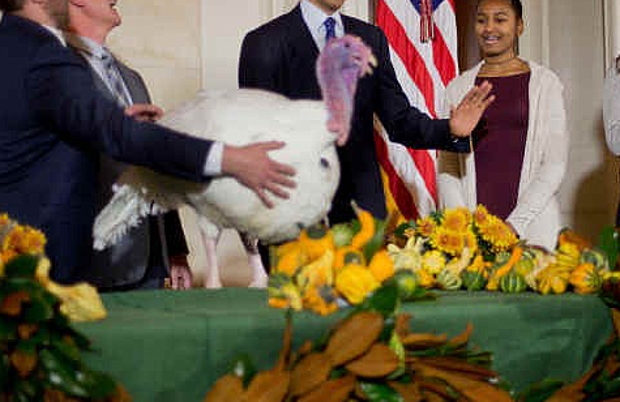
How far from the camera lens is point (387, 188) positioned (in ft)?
15.7

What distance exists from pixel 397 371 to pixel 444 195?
2.20m

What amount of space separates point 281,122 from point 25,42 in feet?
2.24

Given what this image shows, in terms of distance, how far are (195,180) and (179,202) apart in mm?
155

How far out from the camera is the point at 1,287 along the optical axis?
175 cm

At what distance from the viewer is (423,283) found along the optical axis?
102 inches

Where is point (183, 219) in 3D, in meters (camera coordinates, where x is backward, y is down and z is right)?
(-4.84, 0.08, -0.55)

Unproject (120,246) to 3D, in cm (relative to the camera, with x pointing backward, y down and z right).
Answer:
(-259, 10, -44)

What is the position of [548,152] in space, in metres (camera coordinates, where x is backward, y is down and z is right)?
(-3.92, -0.17, 0.85)

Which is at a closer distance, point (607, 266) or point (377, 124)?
point (607, 266)

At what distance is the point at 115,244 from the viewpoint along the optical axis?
253 centimetres

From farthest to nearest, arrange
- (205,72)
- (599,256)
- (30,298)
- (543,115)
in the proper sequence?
(205,72) → (543,115) → (599,256) → (30,298)

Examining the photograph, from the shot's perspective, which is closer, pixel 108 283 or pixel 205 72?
pixel 108 283

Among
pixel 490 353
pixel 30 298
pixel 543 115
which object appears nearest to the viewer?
pixel 30 298

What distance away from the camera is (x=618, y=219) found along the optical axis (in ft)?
13.2

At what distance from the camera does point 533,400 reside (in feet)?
7.28

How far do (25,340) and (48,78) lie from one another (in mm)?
809

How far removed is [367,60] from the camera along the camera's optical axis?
2257mm

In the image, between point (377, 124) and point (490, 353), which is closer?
point (490, 353)

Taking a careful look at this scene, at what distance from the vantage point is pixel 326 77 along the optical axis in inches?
88.5

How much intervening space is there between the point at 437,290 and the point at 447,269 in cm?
5

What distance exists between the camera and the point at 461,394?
6.68ft

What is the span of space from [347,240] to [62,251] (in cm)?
70
